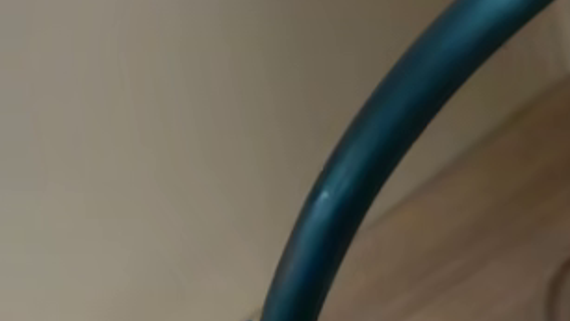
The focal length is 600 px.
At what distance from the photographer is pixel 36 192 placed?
0.574 m

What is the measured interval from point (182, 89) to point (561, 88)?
18.75 inches

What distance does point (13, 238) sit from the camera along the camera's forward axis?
1.942ft

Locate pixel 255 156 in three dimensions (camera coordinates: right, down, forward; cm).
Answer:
(-3.3, -0.4, 65.5)

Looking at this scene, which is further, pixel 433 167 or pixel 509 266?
pixel 433 167

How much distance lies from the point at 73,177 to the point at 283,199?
240 millimetres

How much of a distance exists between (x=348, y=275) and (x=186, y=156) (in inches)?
10.50

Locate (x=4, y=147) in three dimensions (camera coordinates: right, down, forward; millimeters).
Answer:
(-257, -12, 539)

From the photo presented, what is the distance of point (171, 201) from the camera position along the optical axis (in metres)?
0.644

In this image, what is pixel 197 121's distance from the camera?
60.3cm

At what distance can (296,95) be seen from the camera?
2.071 ft

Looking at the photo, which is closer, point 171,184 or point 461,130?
point 171,184

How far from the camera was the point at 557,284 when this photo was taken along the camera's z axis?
62.0 cm

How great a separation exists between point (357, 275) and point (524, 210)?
0.207 metres

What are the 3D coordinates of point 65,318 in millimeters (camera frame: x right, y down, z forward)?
(-248, 178, 673)

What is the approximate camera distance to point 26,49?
1.646ft

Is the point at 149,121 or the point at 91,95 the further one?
the point at 149,121

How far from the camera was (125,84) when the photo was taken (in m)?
0.551

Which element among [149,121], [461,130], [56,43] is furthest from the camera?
[461,130]

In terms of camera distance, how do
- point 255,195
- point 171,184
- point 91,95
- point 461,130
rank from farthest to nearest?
point 461,130 > point 255,195 > point 171,184 > point 91,95

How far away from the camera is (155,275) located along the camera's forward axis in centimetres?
69.1

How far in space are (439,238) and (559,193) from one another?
0.140 meters

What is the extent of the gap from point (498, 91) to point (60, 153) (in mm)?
508
